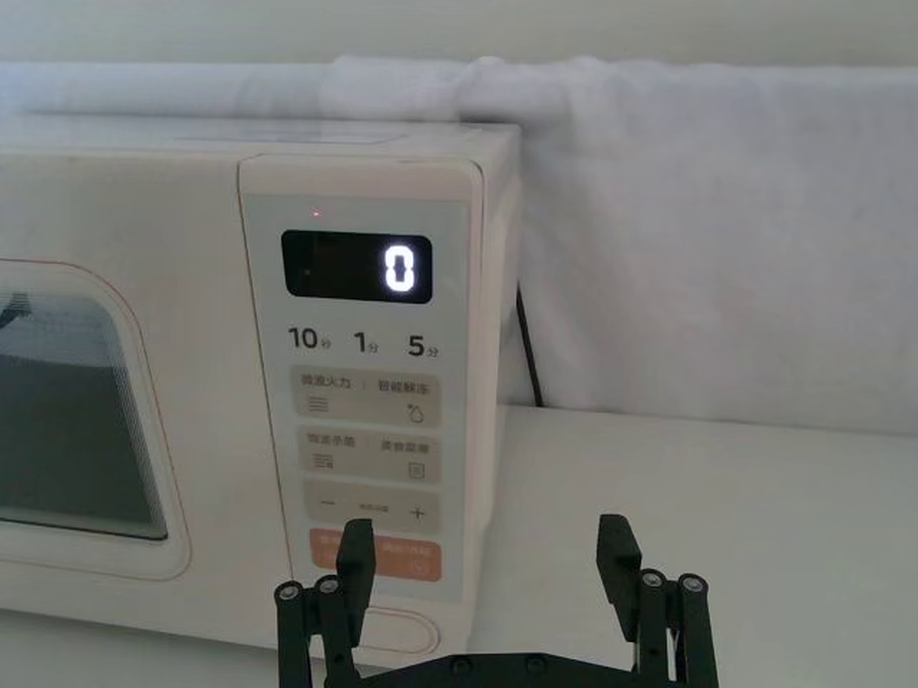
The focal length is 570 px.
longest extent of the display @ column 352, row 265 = 5.2 cm
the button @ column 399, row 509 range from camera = 23.1 cm
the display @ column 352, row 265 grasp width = 2.2 cm
